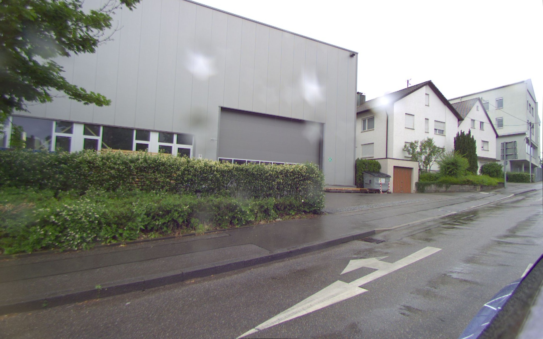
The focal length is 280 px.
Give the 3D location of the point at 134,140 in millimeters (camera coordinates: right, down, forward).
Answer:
(-7448, -1374, 15632)

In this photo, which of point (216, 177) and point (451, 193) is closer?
point (216, 177)

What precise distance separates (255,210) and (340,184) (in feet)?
49.6

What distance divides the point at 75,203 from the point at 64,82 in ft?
9.49

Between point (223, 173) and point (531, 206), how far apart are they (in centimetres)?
1430

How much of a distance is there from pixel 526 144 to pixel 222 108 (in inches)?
1982

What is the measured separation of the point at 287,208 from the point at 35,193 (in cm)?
597

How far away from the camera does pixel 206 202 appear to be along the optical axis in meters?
6.88

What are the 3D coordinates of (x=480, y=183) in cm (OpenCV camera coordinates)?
(1568, 124, 2067)

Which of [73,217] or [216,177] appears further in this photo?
[216,177]

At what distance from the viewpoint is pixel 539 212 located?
10.6 m

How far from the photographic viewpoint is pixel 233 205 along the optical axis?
22.9 feet

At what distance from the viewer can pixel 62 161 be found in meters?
6.55

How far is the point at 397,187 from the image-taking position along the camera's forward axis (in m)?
23.2

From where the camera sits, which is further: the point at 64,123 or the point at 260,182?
the point at 64,123

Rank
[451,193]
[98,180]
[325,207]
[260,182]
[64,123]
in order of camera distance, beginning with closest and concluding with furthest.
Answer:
[98,180]
[260,182]
[325,207]
[64,123]
[451,193]

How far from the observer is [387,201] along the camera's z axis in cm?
1337

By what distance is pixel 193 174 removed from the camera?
24.9 feet

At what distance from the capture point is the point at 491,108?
50097mm

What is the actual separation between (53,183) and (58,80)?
2.28 metres

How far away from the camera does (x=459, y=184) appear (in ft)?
71.1

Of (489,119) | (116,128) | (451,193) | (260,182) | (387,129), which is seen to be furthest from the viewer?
(489,119)

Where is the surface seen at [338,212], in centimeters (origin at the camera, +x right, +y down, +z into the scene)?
(236, 150, 934)
